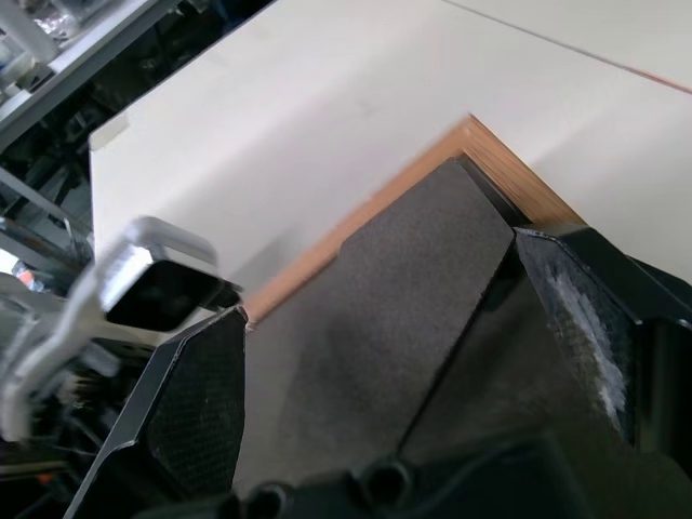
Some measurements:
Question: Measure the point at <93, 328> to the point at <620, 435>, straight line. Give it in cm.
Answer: Around 17.0cm

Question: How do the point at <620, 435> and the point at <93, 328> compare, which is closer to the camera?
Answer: The point at <620, 435>

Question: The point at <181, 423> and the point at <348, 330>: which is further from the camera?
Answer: The point at <348, 330>

